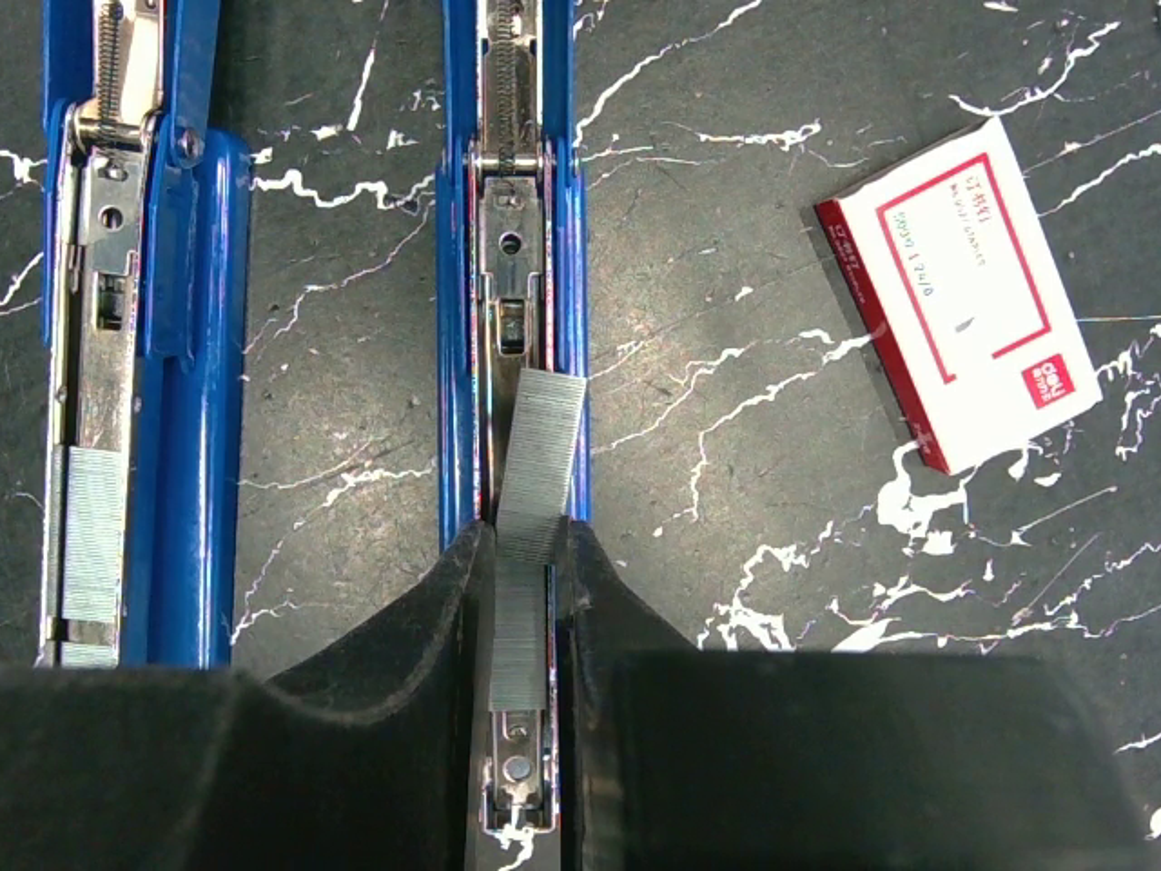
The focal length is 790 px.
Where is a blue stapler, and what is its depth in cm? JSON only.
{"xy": [146, 171], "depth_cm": 14.3}
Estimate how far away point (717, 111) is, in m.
0.172
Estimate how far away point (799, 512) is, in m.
0.189
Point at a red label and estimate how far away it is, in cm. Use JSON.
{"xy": [1049, 381], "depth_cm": 17.5}
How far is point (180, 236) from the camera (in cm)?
15.5
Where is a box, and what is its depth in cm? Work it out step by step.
Location: (936, 240)
Endpoints: (906, 162), (1027, 440)
Size in pixels = √((1027 - 906)² + (440 - 162)²) = 303 px
Actual size ≈ 6.8 cm
Depth = focal length · actual size / size in pixels = 790 · 6.8 / 303 = 17.7 cm
